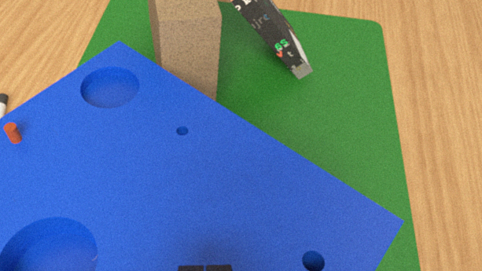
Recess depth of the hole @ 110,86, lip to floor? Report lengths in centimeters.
approximately 0.7 cm
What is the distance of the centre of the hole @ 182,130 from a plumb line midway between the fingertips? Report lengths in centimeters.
approximately 9.2 cm
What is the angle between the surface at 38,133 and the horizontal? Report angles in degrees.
approximately 0 degrees
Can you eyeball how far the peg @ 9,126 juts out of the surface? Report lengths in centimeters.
approximately 1.0 cm
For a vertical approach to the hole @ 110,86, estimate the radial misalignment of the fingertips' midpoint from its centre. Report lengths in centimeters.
approximately 13.2 cm
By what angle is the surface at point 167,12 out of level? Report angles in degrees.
approximately 0 degrees
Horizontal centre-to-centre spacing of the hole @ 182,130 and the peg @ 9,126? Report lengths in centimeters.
approximately 8.2 cm
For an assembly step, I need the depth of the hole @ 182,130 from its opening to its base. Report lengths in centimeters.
approximately 0.6 cm
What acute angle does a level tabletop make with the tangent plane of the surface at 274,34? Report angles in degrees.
approximately 90 degrees
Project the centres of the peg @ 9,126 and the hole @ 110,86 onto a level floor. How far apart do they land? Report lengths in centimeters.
approximately 5.6 cm
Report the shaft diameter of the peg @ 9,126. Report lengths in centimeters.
approximately 0.6 cm
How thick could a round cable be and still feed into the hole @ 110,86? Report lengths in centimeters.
approximately 3.2 cm
